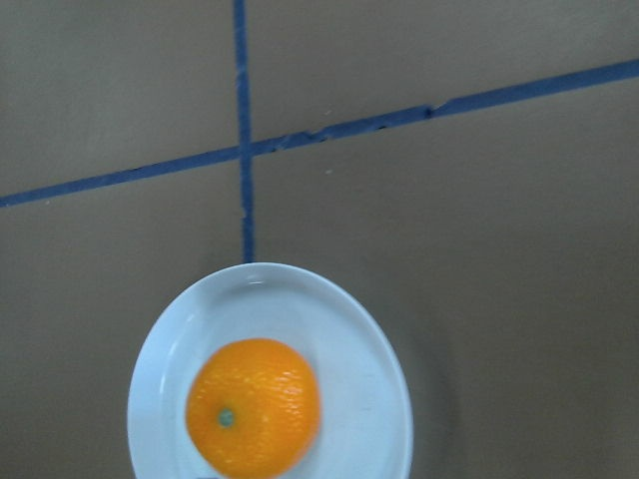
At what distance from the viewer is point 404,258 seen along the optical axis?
0.915ft

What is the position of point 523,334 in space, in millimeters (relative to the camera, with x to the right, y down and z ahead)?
(111, 53, 252)

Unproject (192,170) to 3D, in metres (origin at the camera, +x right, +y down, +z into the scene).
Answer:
(-0.095, -0.050, 0.342)

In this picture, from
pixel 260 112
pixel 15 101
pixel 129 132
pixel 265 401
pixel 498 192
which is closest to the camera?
pixel 265 401

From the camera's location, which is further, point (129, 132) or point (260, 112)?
point (129, 132)

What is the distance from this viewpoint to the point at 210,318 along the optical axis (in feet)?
1.031

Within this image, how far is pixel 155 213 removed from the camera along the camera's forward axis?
34.9 cm

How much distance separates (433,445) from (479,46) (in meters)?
0.237

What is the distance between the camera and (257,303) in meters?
0.304

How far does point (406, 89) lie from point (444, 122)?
3.4 cm

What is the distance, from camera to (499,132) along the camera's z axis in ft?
0.888

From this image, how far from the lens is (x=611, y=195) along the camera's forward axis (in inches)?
9.71

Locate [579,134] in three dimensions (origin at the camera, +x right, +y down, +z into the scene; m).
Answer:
(0.144, -0.058, 0.256)

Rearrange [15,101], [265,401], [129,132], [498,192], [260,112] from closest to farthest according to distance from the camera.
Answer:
[265,401]
[498,192]
[260,112]
[129,132]
[15,101]

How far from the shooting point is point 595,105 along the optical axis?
0.836 ft

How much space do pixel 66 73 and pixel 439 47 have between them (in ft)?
1.046

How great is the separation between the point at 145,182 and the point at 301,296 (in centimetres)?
16.0

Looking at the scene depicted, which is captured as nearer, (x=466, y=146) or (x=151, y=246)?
(x=466, y=146)

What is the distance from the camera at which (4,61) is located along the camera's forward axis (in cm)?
43.5

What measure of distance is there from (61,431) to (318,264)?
9.56 inches

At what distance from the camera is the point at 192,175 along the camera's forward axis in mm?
342

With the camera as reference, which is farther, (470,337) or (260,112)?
(260,112)

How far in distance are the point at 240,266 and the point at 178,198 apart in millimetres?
87
